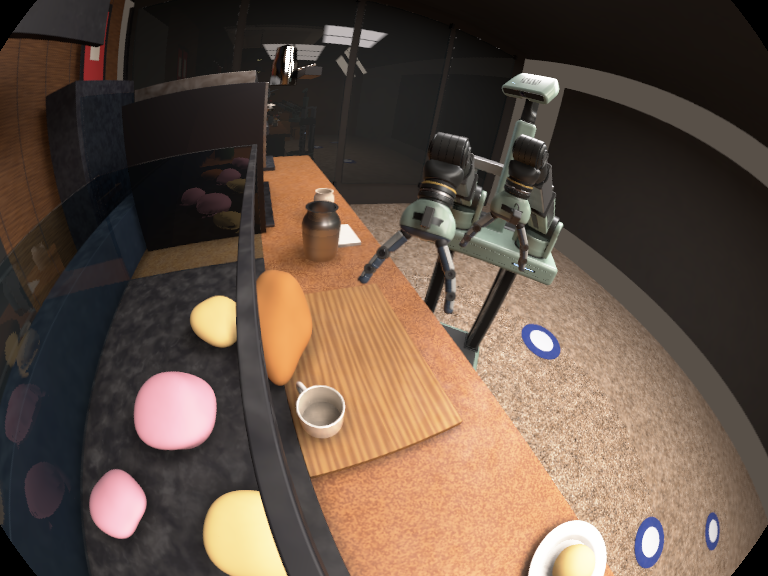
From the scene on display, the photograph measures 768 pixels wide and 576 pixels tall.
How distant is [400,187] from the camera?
13.318ft

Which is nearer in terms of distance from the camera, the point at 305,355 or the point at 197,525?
the point at 197,525

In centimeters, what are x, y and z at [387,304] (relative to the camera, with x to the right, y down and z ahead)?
(1.0, 4.8, 79.8)

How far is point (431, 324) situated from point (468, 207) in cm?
51.5

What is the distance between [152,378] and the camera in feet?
1.253

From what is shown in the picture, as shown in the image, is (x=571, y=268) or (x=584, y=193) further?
(x=584, y=193)

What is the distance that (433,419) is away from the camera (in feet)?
1.729

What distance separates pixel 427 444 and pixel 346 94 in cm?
368.1

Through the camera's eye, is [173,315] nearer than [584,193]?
Yes

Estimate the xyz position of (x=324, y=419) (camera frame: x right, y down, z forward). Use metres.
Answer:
(-0.118, 0.261, 0.488)

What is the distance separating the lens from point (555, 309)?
2.613 m

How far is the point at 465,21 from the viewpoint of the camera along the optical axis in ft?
8.187

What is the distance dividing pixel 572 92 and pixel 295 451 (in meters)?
7.294

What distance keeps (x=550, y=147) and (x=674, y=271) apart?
3899mm

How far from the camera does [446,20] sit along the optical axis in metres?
2.439

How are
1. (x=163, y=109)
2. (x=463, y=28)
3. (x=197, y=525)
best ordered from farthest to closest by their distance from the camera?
(x=463, y=28) → (x=163, y=109) → (x=197, y=525)

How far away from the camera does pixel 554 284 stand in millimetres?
3045

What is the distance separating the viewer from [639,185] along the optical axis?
3.283 m

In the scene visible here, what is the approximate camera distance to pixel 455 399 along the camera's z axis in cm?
59.7

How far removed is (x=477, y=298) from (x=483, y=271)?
56.3 cm

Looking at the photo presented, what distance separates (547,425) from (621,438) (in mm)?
839

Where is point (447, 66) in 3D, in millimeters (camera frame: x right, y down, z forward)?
(925, -3226, 2964)

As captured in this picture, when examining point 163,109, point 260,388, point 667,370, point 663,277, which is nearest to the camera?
point 260,388
